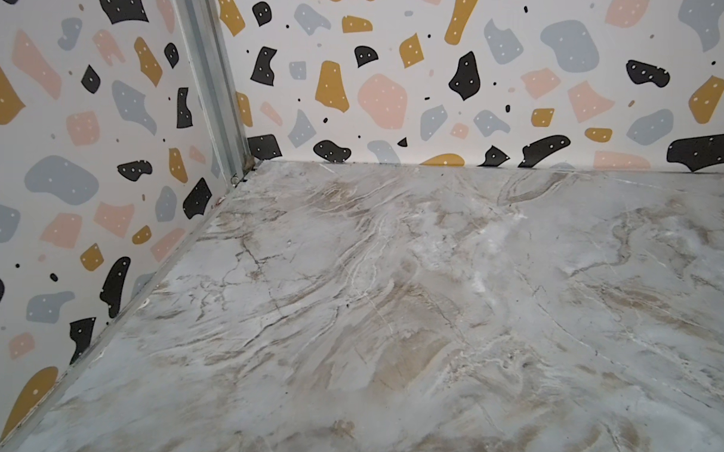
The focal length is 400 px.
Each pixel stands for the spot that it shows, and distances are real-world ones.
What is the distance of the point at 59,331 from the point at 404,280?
0.948 feet

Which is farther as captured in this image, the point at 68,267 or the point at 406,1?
the point at 406,1

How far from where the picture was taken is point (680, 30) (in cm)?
40.7

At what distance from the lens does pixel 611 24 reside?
1.359ft

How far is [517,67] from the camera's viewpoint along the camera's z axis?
446 mm

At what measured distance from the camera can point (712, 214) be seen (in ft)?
1.173

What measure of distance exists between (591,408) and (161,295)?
310 mm

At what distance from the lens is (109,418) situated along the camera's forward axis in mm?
227

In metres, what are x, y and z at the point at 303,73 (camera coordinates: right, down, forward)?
(-0.071, -0.164, 0.490)

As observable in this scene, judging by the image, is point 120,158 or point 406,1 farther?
point 406,1

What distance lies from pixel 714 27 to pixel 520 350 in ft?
1.159

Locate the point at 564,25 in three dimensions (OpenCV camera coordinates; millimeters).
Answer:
(193, -176, 421)

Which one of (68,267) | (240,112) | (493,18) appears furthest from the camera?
(240,112)

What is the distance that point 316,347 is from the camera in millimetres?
263

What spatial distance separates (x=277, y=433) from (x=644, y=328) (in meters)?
0.238

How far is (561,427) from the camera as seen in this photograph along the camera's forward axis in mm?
209

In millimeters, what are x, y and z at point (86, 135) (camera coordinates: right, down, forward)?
(-239, -72, 343)

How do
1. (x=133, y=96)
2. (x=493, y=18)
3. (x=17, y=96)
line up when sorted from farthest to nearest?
(x=493, y=18)
(x=133, y=96)
(x=17, y=96)

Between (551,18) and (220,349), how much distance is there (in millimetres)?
414

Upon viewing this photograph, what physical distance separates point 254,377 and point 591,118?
1.386 ft

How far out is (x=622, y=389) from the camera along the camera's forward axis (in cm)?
22.7

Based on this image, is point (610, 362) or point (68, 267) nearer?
point (610, 362)

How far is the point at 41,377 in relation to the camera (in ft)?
0.977
